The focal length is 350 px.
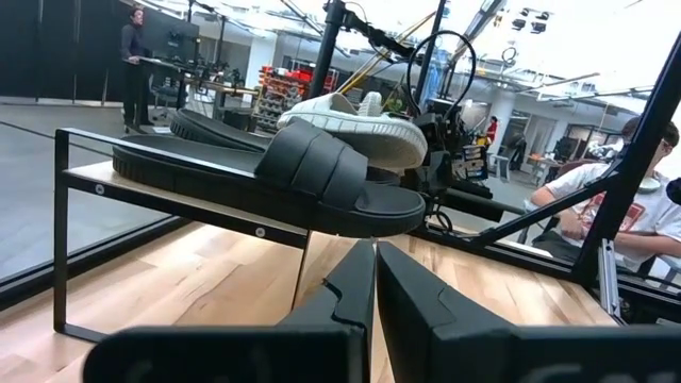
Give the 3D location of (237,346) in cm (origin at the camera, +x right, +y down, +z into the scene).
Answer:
(-1.1, 1.5, 3.5)

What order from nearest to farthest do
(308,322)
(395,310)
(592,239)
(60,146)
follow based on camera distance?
(308,322), (395,310), (60,146), (592,239)

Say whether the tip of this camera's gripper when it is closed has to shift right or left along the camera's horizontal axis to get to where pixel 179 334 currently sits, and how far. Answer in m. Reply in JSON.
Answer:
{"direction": "left", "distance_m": 0.027}

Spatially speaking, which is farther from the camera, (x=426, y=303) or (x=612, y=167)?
(x=612, y=167)

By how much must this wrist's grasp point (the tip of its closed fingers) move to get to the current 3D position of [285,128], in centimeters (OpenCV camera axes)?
(-5.5, -7.0, 15.6)

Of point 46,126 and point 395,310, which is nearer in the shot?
point 395,310

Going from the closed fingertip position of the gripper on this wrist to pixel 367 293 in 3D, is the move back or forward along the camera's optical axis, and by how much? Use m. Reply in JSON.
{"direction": "back", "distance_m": 0.040}

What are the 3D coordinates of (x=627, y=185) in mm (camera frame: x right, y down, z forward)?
(543, -18, 653)

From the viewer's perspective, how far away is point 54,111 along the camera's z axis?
3307 mm

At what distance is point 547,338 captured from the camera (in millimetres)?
35

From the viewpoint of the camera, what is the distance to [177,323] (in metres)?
0.30

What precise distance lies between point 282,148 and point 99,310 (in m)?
0.21

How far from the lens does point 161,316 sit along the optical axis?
0.30 metres

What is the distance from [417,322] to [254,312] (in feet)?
0.98

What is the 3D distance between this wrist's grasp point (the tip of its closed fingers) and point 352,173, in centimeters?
15.7

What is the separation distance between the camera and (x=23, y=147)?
2498mm

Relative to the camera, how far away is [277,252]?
439 millimetres

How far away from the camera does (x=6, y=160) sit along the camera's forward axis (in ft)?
7.51

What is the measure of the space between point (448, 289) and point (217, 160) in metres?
0.25

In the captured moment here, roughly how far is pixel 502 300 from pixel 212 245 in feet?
1.26

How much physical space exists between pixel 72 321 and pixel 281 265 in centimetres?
20.0

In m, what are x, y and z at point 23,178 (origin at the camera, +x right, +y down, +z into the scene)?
(-1.998, -0.104, 2.131)

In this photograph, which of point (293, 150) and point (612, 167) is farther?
point (612, 167)

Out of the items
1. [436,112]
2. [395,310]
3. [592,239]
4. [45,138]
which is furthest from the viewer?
[45,138]

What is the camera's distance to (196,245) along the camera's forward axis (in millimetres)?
414

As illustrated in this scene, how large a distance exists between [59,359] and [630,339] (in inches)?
13.03

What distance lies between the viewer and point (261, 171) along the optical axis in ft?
0.81
